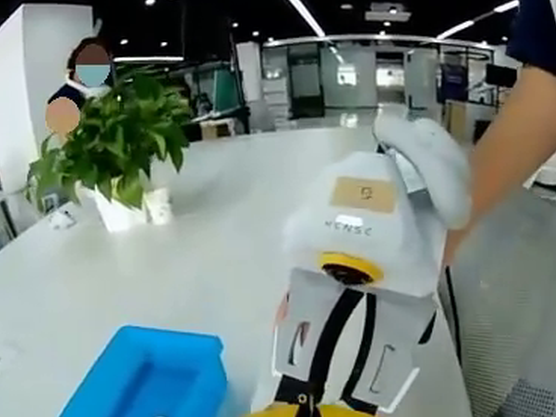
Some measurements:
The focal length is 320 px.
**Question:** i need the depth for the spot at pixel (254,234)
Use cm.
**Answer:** 57.5 centimetres

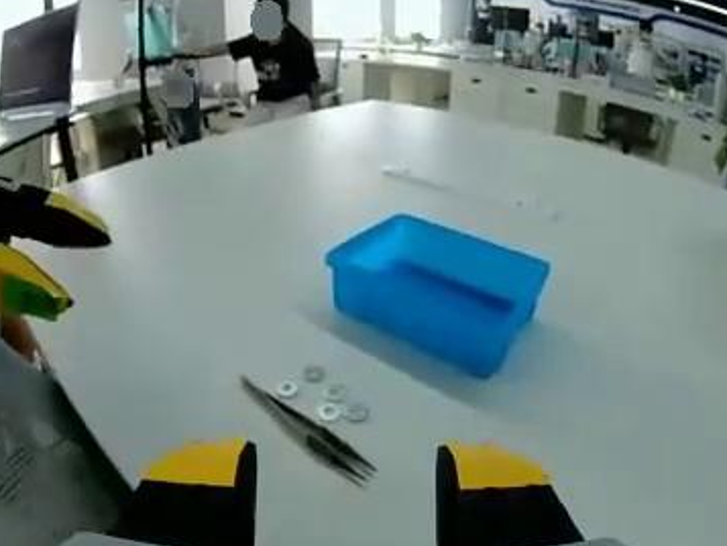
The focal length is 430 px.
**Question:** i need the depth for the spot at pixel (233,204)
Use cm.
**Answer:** 58.8 centimetres

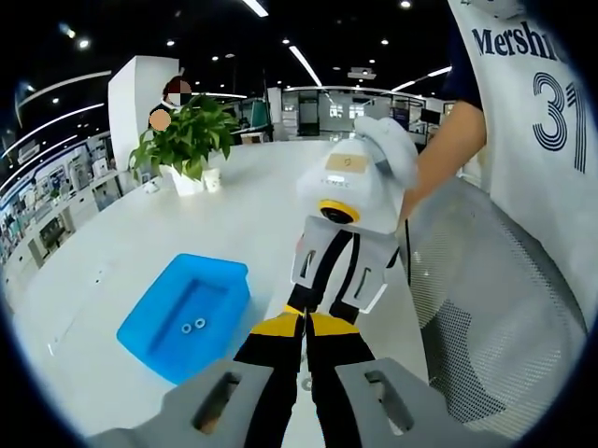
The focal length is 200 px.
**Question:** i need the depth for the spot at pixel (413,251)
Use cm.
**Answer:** 31.1 centimetres

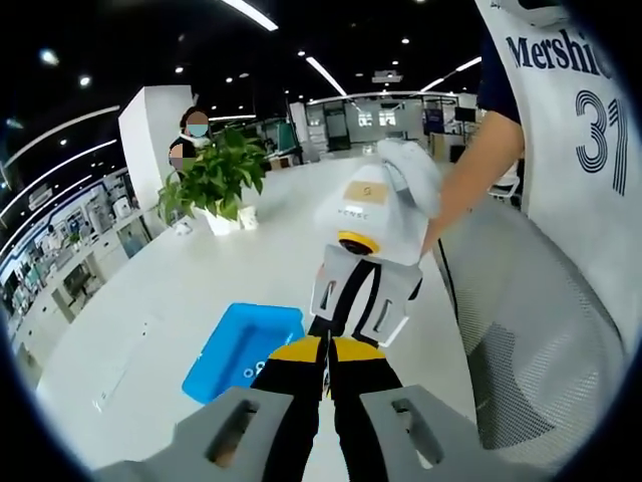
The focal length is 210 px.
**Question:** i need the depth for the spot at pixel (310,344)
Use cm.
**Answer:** 10.4 centimetres

